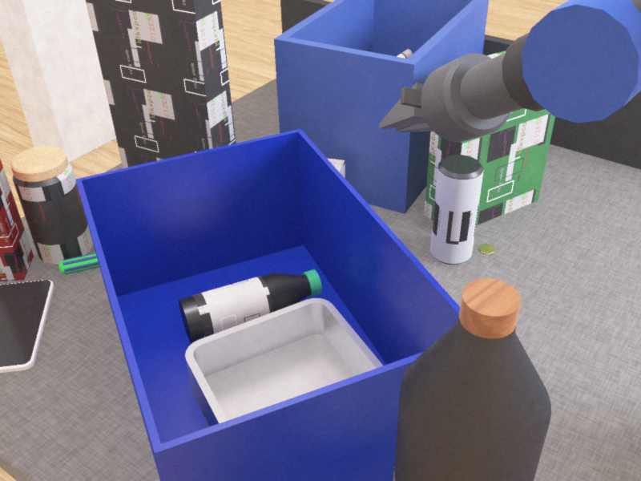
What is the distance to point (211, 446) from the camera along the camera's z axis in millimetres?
477

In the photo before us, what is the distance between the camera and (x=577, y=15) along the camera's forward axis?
41.1 cm

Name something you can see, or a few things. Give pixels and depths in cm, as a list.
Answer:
- jar (51, 204): 83.3 cm
- can (456, 208): 82.1 cm

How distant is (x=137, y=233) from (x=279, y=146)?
19.3cm

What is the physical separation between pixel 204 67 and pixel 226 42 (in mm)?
2820

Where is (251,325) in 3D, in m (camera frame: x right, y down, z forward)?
(-0.072, 0.088, 0.721)

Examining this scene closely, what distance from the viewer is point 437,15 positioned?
1.09 m

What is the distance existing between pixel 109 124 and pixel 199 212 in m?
2.04

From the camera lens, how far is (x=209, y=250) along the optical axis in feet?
2.80

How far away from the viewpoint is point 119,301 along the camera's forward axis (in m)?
0.83

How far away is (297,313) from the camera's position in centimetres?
74.3

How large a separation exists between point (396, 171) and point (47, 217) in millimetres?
450

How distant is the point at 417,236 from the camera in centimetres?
92.6

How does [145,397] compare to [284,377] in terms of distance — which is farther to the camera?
[284,377]

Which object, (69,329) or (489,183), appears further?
(489,183)

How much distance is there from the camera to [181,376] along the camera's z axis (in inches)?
28.82

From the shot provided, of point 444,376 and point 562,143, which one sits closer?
point 444,376

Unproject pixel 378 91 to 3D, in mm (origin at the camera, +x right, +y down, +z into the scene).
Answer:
(74, -190, 882)
